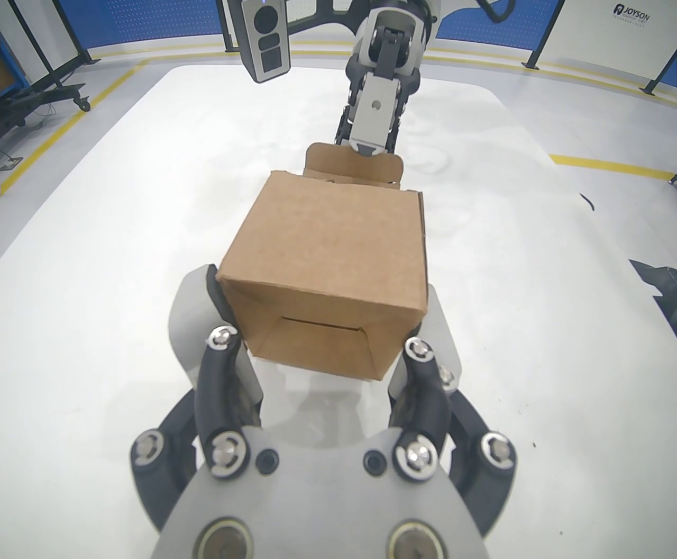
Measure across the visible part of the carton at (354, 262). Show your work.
Actual size: about 7.9 cm
Endpoints: (233, 241), (427, 276)
Apparent size = sqrt((427 - 233)^2 + (276 - 241)^2) = 197 px
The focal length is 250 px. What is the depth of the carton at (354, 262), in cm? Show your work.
Distance = focal length * actual size / apparent size = 250 * 7.9 / 197 = 10.0 cm
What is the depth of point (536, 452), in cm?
13.7
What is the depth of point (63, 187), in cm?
24.7
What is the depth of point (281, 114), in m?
0.34
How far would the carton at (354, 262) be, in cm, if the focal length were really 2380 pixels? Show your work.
Distance = focal length * actual size / apparent size = 2380 * 7.9 / 197 = 95.4 cm
